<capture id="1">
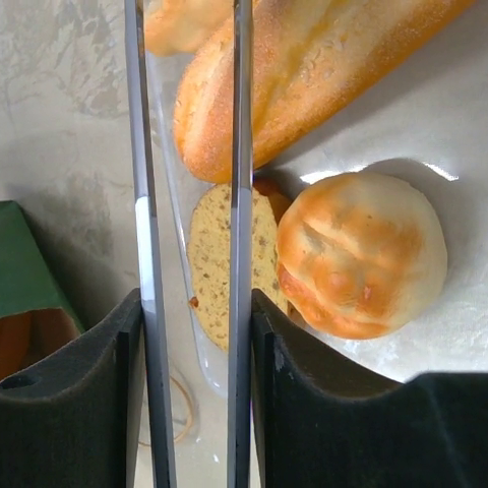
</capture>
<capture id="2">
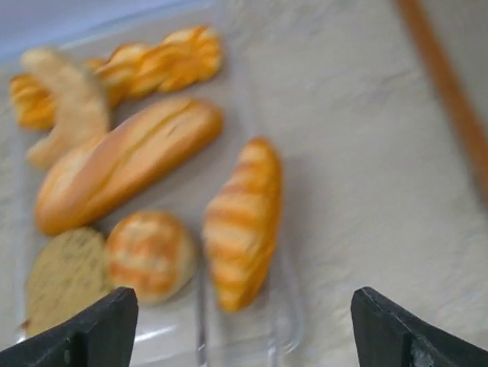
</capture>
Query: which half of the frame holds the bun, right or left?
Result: Left.
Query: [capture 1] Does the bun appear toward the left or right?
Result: Right.
